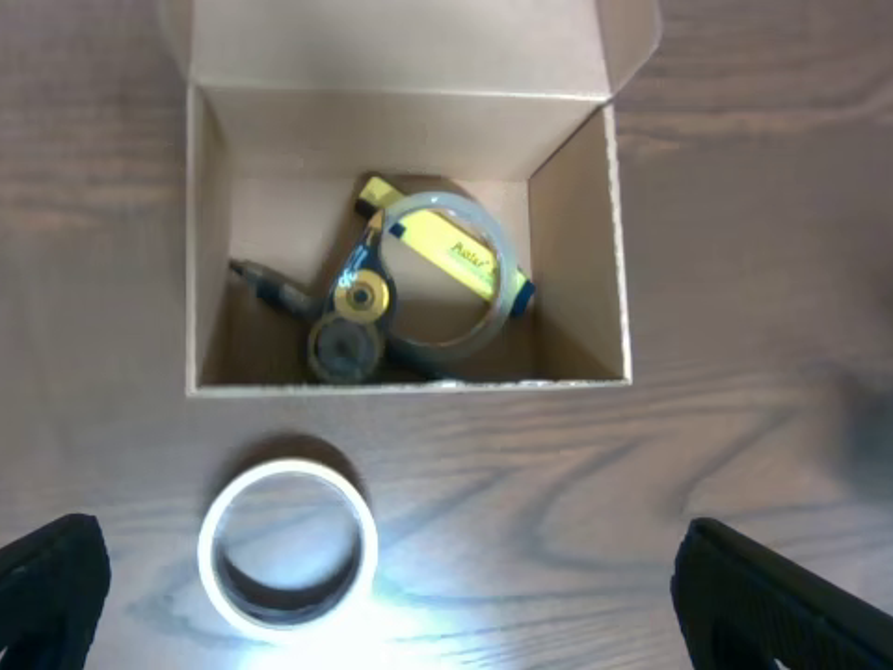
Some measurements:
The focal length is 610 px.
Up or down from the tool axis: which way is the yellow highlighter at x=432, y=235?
Down
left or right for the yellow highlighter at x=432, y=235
Right
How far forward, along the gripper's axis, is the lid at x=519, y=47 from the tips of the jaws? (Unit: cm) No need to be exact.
Approximately 24cm
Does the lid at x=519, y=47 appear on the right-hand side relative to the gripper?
Yes
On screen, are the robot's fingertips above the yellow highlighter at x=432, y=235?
No
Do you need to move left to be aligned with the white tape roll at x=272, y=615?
Yes
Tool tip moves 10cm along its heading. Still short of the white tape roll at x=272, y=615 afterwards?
Yes
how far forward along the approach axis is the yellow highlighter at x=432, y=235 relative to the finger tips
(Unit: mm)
Approximately 268mm
